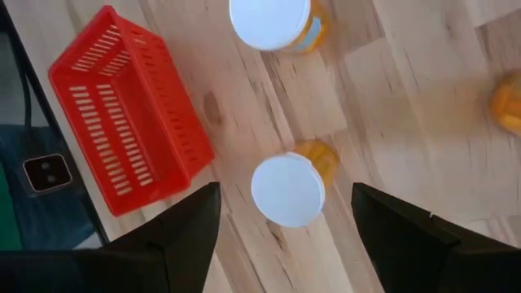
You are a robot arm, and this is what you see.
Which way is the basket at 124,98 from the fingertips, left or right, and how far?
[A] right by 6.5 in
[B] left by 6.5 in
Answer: [B] left by 6.5 in
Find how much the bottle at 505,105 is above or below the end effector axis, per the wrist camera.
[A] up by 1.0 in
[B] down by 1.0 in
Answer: [A] up by 1.0 in
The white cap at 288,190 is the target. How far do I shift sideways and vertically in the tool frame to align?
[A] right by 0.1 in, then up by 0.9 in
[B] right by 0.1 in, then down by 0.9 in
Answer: [B] right by 0.1 in, then down by 0.9 in
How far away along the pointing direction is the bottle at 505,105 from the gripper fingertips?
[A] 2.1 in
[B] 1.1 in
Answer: [A] 2.1 in
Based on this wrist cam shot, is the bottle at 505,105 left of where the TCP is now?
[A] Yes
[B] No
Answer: [B] No
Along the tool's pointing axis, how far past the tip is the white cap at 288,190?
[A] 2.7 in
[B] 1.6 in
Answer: [B] 1.6 in
